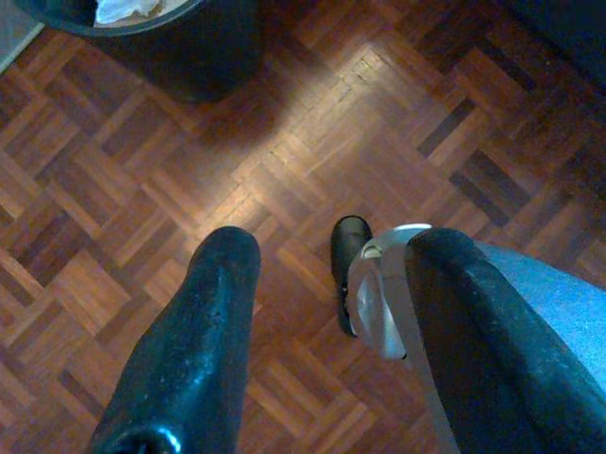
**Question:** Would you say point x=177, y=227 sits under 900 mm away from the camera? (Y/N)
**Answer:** Y

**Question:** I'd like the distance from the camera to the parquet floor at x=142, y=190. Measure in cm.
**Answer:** around 66.2 cm

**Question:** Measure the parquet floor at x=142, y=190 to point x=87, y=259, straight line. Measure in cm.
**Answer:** around 15.4 cm

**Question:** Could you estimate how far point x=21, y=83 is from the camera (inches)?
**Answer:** around 26.6 in

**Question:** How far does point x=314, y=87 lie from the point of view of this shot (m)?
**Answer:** around 0.651 m

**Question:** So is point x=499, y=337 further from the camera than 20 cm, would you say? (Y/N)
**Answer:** N

